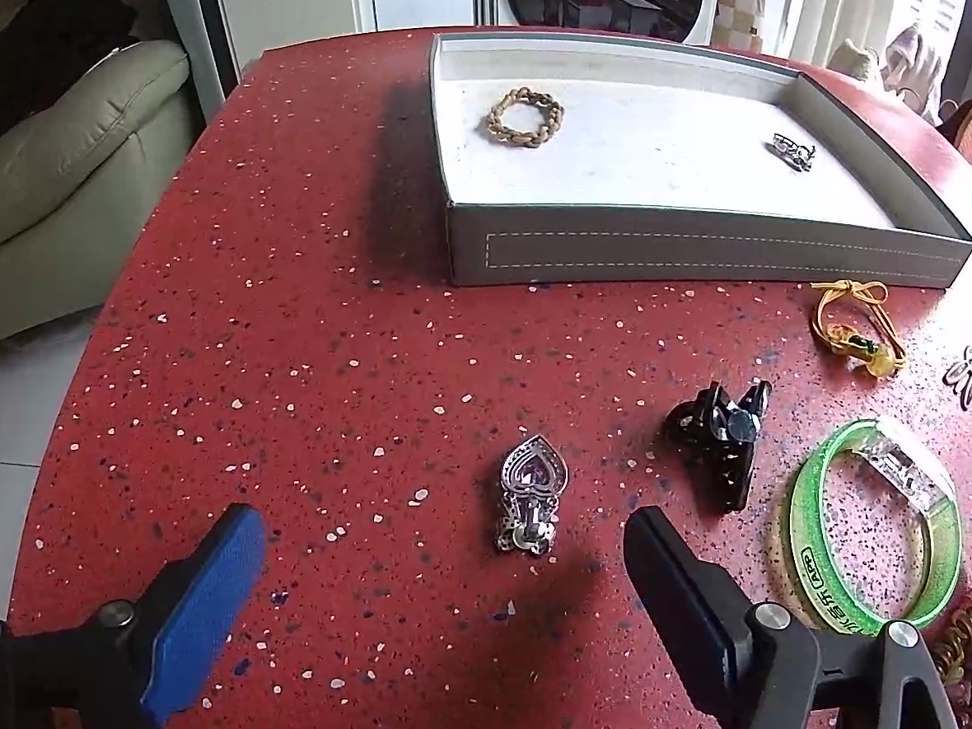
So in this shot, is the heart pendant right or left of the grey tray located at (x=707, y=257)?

left

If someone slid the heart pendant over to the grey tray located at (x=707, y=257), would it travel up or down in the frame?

up

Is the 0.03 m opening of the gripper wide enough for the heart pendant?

Yes.

